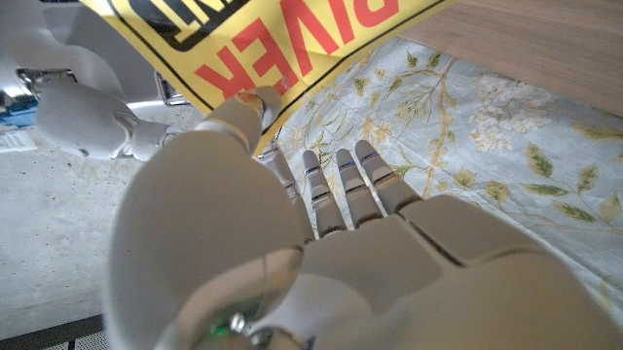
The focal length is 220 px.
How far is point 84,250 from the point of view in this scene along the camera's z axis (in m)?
0.851

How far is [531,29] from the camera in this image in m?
0.236

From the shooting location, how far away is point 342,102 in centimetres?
61.5

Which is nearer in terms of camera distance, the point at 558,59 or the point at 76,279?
the point at 558,59

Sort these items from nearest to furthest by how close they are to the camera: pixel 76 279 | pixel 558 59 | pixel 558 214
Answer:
pixel 558 59 → pixel 558 214 → pixel 76 279

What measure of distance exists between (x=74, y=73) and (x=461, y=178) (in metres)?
0.501

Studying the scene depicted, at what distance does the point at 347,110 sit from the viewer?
60.2cm

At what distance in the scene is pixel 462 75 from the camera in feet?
1.324

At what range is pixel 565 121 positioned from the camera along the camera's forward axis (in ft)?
0.994

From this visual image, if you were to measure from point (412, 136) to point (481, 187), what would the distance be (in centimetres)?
15.2

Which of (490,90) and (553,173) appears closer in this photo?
(553,173)

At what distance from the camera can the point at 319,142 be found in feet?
2.214

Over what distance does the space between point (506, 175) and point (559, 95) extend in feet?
0.387

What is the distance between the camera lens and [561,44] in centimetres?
23.1

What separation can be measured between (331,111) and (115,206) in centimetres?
86.5

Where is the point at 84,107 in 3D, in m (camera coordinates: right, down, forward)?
(-0.135, -0.041, 0.131)

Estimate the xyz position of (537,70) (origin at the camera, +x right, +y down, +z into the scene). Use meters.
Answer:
(0.313, -0.137, 0.294)

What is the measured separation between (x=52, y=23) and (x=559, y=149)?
545mm

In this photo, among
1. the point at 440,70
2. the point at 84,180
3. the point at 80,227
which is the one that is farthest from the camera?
the point at 80,227

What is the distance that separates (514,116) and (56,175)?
1.148 m

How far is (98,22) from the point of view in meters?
0.144

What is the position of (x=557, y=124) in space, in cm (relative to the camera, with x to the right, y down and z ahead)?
(35.5, -7.3, 30.7)
